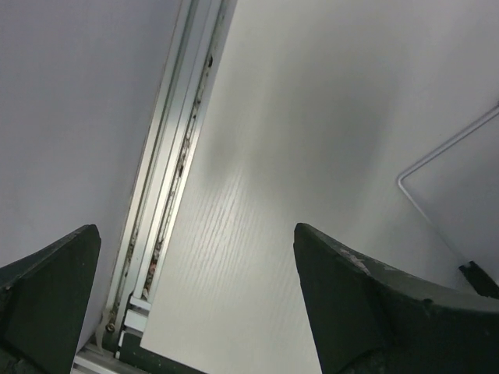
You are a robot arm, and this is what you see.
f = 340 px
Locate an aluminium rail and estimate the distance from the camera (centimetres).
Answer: (168, 179), 36.6 centimeters
